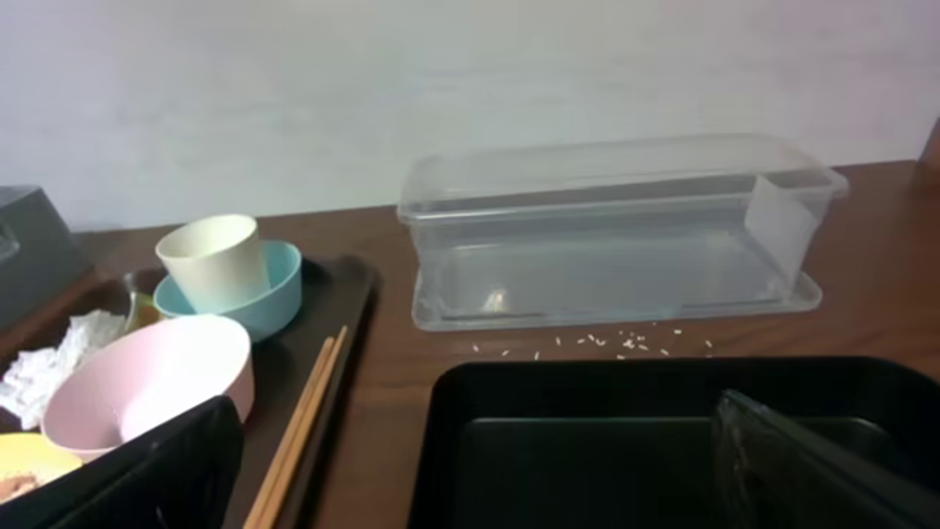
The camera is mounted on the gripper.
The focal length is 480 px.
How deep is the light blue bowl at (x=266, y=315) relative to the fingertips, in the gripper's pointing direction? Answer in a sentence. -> Measured along the approach axis, the fingertips are short of the light blue bowl at (x=266, y=315) by 10.1in.
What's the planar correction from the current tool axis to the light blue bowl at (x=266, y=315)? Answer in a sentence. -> To center the light blue bowl at (x=266, y=315) on the tool axis, the gripper moves 6.4in to the left and 5.0in down.
